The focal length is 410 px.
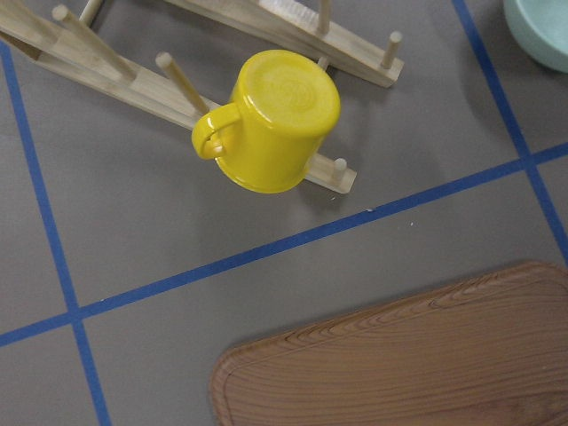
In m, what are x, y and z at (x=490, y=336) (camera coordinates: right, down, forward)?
(0.156, 0.093, 0.312)

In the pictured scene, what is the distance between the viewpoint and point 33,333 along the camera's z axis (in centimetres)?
35.0

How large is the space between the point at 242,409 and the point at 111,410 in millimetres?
112

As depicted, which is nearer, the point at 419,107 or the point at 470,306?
the point at 470,306

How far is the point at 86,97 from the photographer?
1.200ft

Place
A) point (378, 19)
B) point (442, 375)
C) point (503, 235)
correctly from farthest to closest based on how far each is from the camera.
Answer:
point (378, 19)
point (503, 235)
point (442, 375)

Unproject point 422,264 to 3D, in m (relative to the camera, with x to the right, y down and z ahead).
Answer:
(0.113, 0.040, 0.335)

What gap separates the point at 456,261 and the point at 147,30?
33.2cm

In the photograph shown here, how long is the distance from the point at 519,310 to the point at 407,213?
4.34 inches

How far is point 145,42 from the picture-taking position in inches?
14.40

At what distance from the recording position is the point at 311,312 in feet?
1.104

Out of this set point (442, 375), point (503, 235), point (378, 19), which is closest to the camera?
point (442, 375)

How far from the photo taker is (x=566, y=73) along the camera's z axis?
343mm

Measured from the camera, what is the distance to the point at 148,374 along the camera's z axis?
340 mm

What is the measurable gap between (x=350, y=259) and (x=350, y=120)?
4.66 inches

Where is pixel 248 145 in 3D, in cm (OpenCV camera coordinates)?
(-2.2, -4.3, 25.6)

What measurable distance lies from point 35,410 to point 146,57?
1.037 feet

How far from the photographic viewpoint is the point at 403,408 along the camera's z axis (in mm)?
309

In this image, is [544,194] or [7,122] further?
[7,122]

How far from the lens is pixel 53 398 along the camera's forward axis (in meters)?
0.343

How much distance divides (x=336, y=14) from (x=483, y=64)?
5.21 inches

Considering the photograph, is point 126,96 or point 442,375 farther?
point 126,96

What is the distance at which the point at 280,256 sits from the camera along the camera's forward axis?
34.3 centimetres
